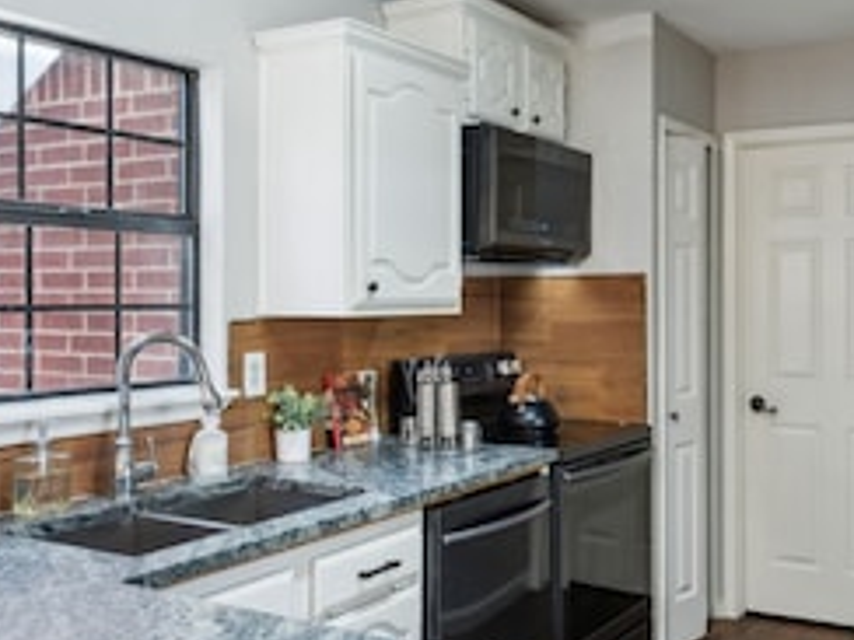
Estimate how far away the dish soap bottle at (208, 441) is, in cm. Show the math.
Edges: (209, 410), (209, 481)
True span ≈ 18.3 cm
Span in pixels = 481 - 410 = 71 px
Focal length ≈ 1080 px
Distance from the camera = focal length × true span / span in pixels = 1080 × 18.3 / 71 = 278.4 cm
